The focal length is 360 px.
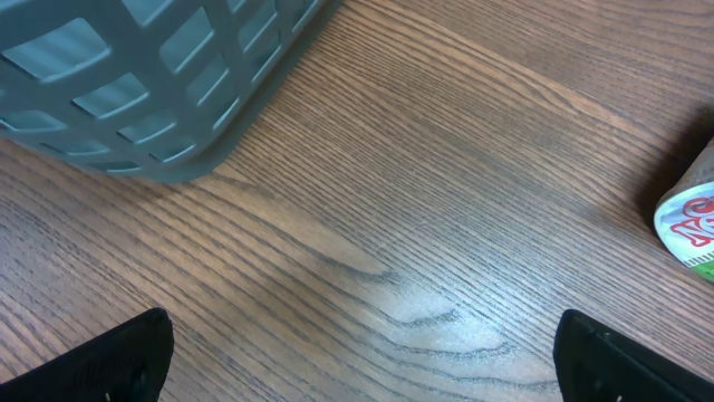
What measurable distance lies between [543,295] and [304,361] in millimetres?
129

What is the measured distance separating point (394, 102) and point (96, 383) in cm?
20.0

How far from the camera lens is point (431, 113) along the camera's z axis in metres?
0.225

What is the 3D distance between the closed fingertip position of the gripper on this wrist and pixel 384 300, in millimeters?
96

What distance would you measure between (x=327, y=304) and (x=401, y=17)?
197mm

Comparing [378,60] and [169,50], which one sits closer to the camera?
[169,50]

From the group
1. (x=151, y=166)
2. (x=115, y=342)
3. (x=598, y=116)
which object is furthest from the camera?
(x=598, y=116)

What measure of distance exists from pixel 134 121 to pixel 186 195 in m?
0.085

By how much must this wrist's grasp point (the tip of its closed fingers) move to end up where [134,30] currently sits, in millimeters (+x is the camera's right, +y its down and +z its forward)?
(-63, -82, 6)

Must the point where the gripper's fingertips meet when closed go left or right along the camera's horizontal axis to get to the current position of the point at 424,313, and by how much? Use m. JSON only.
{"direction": "right", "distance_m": 0.035}

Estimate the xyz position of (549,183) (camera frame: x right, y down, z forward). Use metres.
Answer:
(0.111, -0.011, 0.211)

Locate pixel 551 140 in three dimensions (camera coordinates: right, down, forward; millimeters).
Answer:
(118, -38, 220)

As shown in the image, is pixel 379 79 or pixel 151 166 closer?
pixel 151 166

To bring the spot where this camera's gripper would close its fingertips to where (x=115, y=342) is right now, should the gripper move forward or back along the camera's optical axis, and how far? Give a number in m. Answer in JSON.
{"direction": "back", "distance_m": 0.021}

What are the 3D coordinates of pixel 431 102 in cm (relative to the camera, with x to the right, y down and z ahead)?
(4.6, -6.3, 22.8)

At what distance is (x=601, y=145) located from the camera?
0.219 metres

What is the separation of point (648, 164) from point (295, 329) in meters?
0.226

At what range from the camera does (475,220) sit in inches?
7.99

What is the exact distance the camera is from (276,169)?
0.213 meters

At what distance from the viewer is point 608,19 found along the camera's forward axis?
0.251 m

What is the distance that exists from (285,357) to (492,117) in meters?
0.182

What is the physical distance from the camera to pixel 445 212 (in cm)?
20.4

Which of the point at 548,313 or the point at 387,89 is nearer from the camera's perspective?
the point at 548,313

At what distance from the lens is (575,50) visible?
24.2 centimetres

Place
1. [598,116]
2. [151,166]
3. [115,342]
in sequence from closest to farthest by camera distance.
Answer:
[115,342] → [151,166] → [598,116]

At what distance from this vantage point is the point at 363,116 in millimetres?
224

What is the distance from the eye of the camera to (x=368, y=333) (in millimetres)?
184
